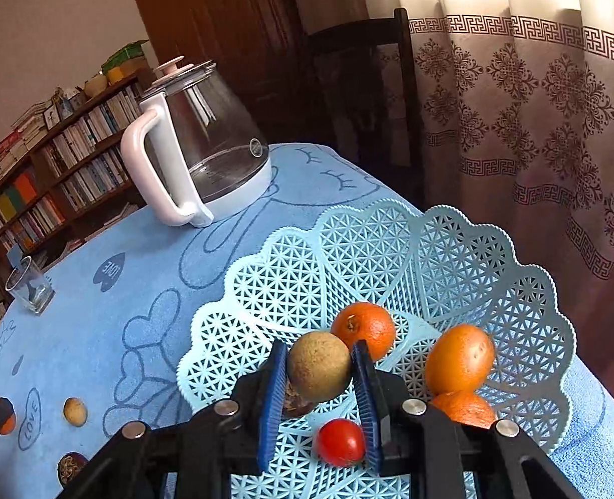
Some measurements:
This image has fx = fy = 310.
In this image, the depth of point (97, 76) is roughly 44.3 inches.
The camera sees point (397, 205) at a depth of 8.3 inches.
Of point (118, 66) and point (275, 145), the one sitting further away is point (118, 66).
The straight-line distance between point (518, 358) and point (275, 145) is 18.7 inches.
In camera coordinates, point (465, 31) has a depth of 20.5 inches.
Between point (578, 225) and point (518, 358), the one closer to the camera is point (518, 358).
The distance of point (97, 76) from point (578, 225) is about 76.9 inches.
